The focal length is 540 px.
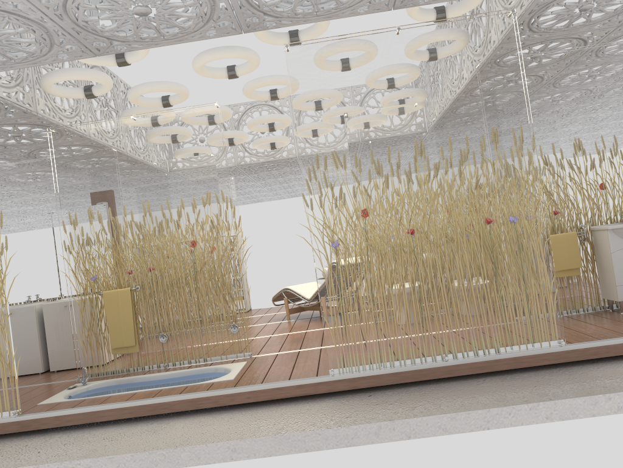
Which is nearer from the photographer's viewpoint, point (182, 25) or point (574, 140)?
point (182, 25)

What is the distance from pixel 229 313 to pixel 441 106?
2.86m

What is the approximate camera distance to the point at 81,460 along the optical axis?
353cm

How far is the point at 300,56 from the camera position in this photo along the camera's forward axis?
421 centimetres

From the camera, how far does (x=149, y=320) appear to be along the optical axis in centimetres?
548

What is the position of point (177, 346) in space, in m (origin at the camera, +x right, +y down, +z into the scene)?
(-1.35, 1.14, 5.46)

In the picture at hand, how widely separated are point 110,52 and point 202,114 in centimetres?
127

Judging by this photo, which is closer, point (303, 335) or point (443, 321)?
point (443, 321)

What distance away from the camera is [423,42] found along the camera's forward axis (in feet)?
13.7

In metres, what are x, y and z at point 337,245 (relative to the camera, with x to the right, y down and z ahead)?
(0.20, 0.09, 4.16)

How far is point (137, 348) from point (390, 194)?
3.05m

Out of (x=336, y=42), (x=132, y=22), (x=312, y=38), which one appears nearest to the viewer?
(x=132, y=22)

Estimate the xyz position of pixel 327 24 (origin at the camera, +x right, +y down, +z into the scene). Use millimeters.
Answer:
(142, -1911, 4934)

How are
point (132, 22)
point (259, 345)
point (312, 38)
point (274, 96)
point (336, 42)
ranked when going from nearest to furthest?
point (132, 22) < point (336, 42) < point (312, 38) < point (259, 345) < point (274, 96)

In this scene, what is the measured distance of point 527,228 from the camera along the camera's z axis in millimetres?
4101

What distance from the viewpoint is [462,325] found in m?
4.11

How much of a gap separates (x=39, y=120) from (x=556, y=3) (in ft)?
17.4

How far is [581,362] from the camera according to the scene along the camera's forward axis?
419 cm

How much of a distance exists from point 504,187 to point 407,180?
0.74 m

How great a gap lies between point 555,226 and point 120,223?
436 cm

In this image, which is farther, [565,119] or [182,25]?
[565,119]

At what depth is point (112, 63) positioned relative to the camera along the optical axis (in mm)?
5156

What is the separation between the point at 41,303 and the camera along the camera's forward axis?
6373 mm
